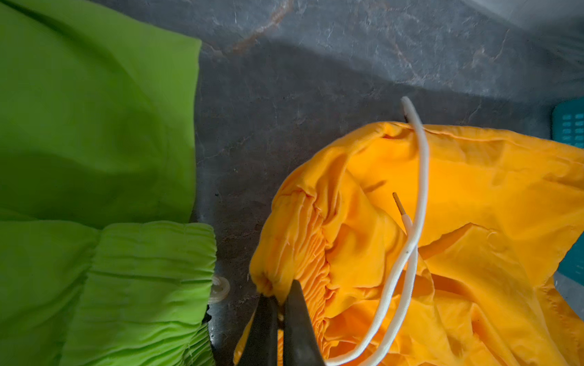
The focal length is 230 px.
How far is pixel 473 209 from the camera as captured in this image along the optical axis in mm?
224

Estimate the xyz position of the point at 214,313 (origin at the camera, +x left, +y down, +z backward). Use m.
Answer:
(0.055, 0.085, -0.166)

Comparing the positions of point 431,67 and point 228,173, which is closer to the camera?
point 228,173

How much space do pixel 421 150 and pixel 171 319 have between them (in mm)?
162

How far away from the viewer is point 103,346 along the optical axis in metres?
0.079

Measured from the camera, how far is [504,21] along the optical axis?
0.317 m

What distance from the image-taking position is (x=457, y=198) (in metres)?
0.212

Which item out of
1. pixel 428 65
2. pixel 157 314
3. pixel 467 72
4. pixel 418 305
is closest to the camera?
pixel 157 314

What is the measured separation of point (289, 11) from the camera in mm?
169

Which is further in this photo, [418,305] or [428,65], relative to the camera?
[428,65]

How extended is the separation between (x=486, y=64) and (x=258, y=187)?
1.123 ft

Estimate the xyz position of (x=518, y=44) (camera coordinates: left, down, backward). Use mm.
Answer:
(-329, -189, -340)

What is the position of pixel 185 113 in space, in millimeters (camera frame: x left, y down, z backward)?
(40, -25, -84)

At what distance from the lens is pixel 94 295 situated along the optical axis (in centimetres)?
7.6

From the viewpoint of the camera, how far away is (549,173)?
0.753ft

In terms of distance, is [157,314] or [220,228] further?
[220,228]

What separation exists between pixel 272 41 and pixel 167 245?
0.145 m

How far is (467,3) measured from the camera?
0.900 ft

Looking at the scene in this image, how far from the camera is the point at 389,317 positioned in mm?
175

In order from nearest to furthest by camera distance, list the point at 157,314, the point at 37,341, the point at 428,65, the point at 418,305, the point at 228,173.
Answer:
1. the point at 37,341
2. the point at 157,314
3. the point at 228,173
4. the point at 418,305
5. the point at 428,65

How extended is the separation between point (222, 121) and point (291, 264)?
10.6cm

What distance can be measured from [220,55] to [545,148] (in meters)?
0.285

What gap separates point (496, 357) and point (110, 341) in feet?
0.961
